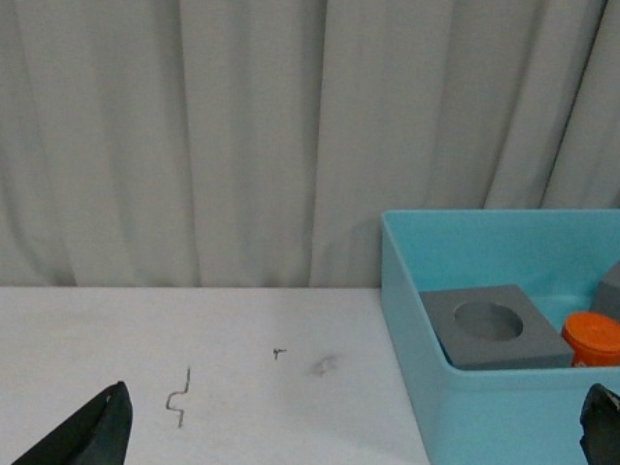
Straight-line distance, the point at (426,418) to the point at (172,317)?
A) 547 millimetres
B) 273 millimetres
B)
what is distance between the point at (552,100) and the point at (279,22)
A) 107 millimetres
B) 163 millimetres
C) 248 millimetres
C)
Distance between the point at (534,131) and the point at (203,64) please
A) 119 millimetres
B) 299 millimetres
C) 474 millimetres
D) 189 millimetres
B)
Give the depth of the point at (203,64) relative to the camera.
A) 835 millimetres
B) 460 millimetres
B)
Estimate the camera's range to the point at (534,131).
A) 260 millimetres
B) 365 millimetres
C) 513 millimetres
C)
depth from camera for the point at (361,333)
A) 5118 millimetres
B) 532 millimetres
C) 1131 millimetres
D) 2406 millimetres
B)
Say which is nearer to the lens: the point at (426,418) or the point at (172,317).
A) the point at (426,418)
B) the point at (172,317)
A)
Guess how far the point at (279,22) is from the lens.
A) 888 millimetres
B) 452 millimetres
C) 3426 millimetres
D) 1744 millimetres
B)
